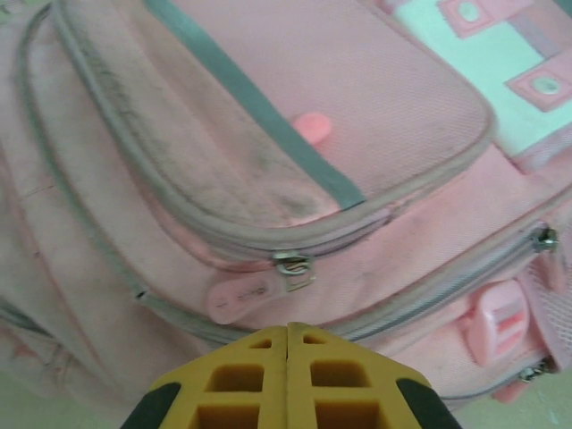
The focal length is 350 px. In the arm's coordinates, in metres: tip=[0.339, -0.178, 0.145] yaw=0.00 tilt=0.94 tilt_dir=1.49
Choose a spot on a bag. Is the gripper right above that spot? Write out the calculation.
Bag: pixel (213, 182)
Where the gripper would land: (283, 341)
Gap right in the image ≈ -0.025 m
Gap up in the image ≈ 0.054 m
Image right, in the arm's axes = (cos(yaw), sin(yaw)) = (cos(0.00), sin(0.00)) = (1.000, 0.000)
Image up, in the arm's axes = (-sin(yaw), cos(yaw)) = (0.000, 1.000)
Move = gap right × image right + gap up × image up = -0.025 × (1.000, 0.000) + 0.054 × (0.000, 1.000) = (-0.025, 0.054) m
Goal = tip + move = (0.339, -0.178) + (-0.025, 0.054) = (0.314, -0.124) m
Distance to move = √((-0.025)² + 0.054²) = 0.060 m
Lined up (within 0.02 m)? 0.060 ≥ 0.02, so no
